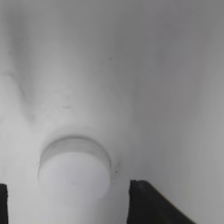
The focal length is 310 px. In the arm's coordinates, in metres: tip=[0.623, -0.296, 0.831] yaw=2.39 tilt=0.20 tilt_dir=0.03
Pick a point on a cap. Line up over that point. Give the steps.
Cap: at (75, 172)
Where the gripper would land: (79, 146)
Offset right in the image: about -0.002 m
Offset up in the image: about -0.014 m
Image right, in the arm's axes = (cos(yaw), sin(yaw)) = (cos(2.39), sin(2.39)) = (-0.731, 0.683)
Image up, in the arm's axes = (-sin(yaw), cos(yaw)) = (-0.683, -0.731)
Move = offset right * image right + offset up * image up = -0.002 * (-0.731, 0.683) + (-0.014) * (-0.683, -0.731) = (0.011, 0.009) m
Goal = tip + move = (0.623, -0.296) + (0.011, 0.009) = (0.634, -0.287) m
Length of the move = sqrt(0.011^2 + 0.009^2) = 0.014 m
Lined up before the move (within 0.02 m)? 0.014 < 0.02, so yes
